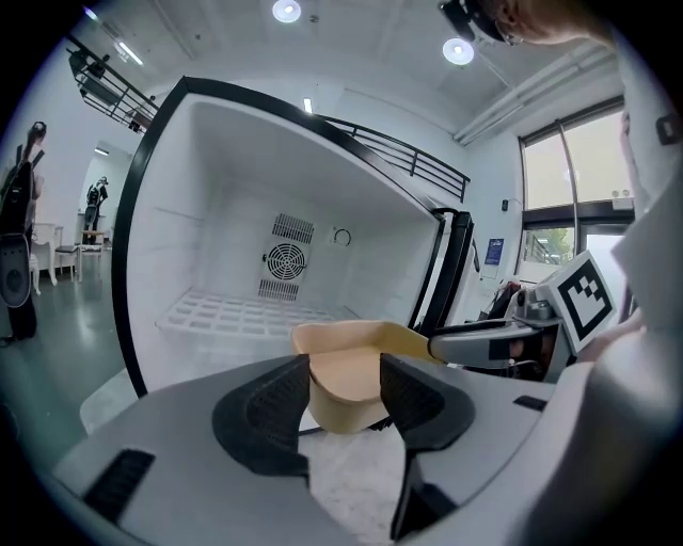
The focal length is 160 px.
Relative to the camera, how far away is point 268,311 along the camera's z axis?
0.27 metres

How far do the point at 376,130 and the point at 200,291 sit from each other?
3431mm

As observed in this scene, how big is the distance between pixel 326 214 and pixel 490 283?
109.60 inches

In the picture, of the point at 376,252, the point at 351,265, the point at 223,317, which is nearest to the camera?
the point at 223,317

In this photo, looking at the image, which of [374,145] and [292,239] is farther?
[374,145]

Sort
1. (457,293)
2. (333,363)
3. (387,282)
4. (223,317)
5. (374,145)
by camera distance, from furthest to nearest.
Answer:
(374,145) > (387,282) > (457,293) > (223,317) > (333,363)

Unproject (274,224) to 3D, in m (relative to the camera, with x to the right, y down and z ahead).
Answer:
(-0.147, -0.109, 0.316)

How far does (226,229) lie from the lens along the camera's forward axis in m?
0.27

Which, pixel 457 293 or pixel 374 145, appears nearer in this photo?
pixel 457 293

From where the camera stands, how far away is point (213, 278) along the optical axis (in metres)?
0.28

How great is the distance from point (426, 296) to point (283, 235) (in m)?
0.31

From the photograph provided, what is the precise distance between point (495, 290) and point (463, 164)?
262.4 centimetres

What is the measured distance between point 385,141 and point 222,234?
3.24 m

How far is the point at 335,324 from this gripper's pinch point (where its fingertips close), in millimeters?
47

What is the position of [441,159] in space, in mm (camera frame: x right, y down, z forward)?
(1865, -2265, 2453)

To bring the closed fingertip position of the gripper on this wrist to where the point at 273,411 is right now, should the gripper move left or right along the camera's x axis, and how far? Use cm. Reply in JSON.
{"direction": "left", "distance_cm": 4.0}

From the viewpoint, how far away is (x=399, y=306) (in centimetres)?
28.6

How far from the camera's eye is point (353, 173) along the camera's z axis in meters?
0.18

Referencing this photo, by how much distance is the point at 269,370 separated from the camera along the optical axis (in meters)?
0.07

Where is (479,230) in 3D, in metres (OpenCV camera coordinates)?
(2.349, -0.791, 2.286)

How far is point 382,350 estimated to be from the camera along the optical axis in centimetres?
17.6

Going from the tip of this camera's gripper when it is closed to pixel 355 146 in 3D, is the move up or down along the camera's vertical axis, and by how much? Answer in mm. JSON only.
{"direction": "up", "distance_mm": 196}

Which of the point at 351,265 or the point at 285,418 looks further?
the point at 351,265

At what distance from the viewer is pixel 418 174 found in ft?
8.13

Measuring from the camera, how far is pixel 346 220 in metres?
0.38

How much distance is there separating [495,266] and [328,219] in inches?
110.19

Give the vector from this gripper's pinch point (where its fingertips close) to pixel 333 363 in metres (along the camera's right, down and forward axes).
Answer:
(-0.019, 0.030, 0.034)
